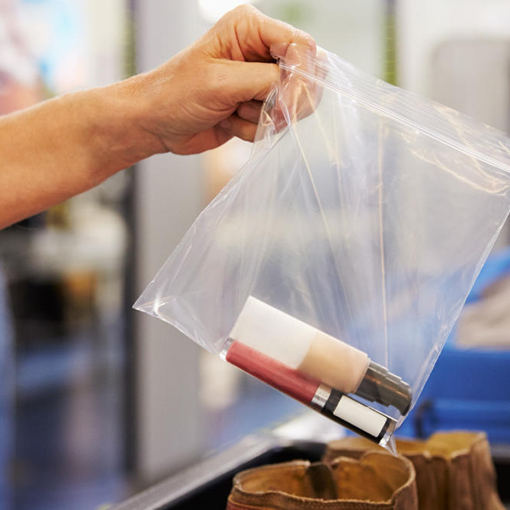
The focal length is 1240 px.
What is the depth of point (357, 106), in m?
0.770
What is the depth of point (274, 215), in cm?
75.8
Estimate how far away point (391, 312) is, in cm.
75.9
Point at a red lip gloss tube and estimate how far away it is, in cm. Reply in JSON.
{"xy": [312, 392], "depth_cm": 70.2}
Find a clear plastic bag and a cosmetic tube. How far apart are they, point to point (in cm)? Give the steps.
Clear plastic bag: at (344, 243), depth: about 76.3 cm
Cosmetic tube: at (317, 355), depth: about 70.1 cm
Gap across the image: about 6.7 cm
Depth gap = 76.3 - 70.1 = 6.2 cm
Total distance = sqrt(gap across the image^2 + depth gap^2) = sqrt(6.7^2 + 6.2^2) = 9.1 cm
